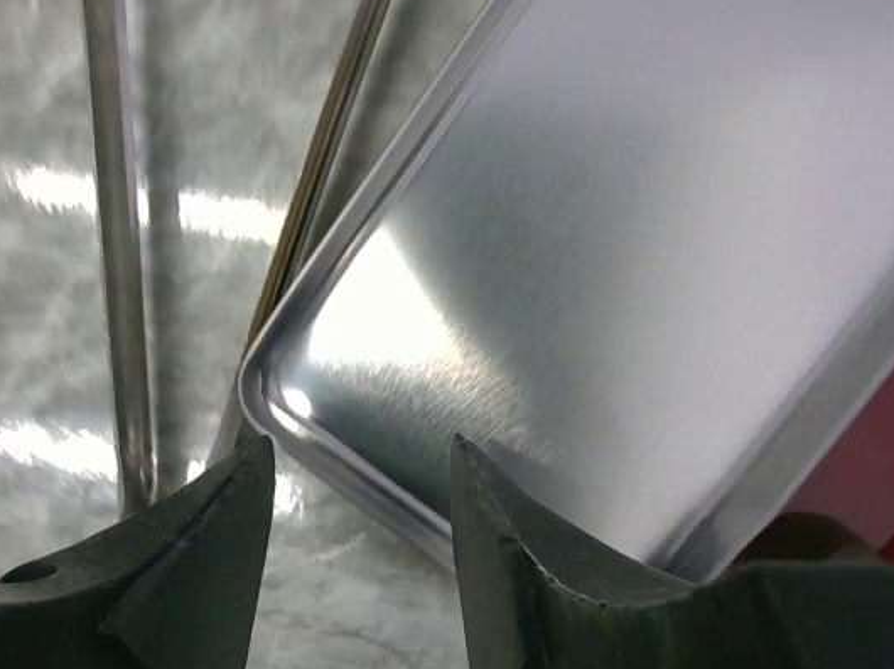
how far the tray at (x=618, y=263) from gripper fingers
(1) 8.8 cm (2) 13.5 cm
1

